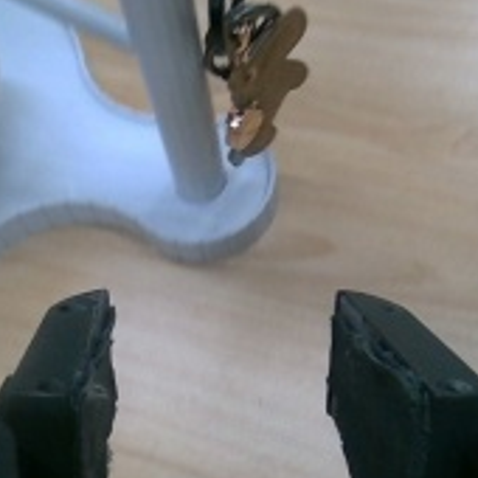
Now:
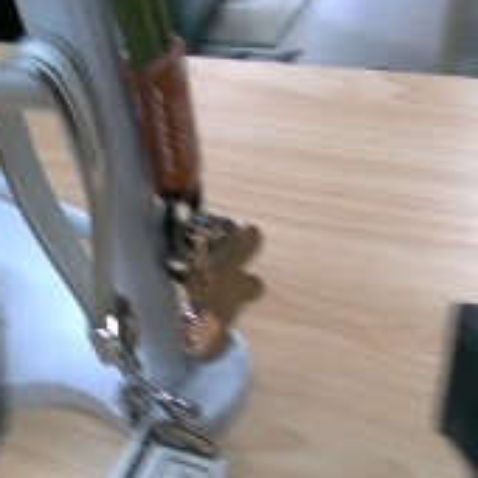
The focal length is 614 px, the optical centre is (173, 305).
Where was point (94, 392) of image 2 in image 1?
[124, 209]
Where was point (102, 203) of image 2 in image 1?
[137, 3]
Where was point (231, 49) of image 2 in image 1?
out of view
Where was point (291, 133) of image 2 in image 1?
out of view
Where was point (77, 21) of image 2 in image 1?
out of view
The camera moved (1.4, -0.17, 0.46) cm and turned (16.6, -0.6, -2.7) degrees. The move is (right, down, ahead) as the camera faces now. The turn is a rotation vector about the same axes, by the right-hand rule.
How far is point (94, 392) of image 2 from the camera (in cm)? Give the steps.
In image 1: (124, 209)
Lens distortion: small
Without the rotation = (124, 209) rotated by (-16.6, 0.6, 2.7) degrees = (131, 386)
Disparity in x = 131 − 94 = 37 px
Pixels from centre = 131 − 173 = -42 px
Depth = (focal length × move right − pixels from centre × move ahead) / disparity = (614 × 1.4 − (-42) × 0.46) / 37 = (859.6 − (-19.32)) / 37 = 878.92 / 37 = 23.8 cm
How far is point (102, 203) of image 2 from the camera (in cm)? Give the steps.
In image 1: (137, 3)
Lens distortion: small
Without the rotation = (137, 3) rotated by (-16.6, 0.6, 2.7) degrees = (155, 200)
Disparity in x = 155 − 102 = 53 px
Pixels from centre = 155 − 173 = -18 px
Depth = (focal length × move right − pixels from centre × move ahead) / disparity = (614 × 1.4 − (-18) × 0.46) / 53 = (859.6 − (-8.28)) / 53 = 867.88 / 53 = 16.4 cm
